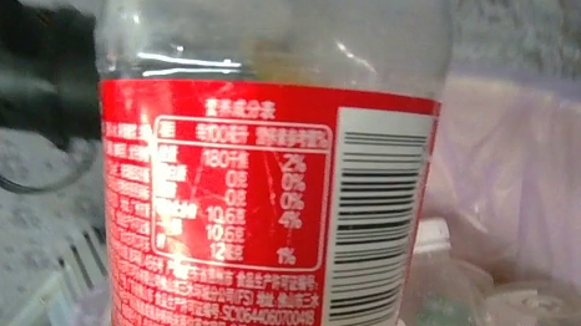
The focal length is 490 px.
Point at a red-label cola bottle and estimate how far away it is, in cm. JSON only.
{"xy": [271, 223], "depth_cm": 5.9}
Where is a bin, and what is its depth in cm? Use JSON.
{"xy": [545, 197], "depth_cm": 22.8}
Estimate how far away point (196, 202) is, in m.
0.059
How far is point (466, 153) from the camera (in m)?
0.239
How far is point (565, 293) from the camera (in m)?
0.287
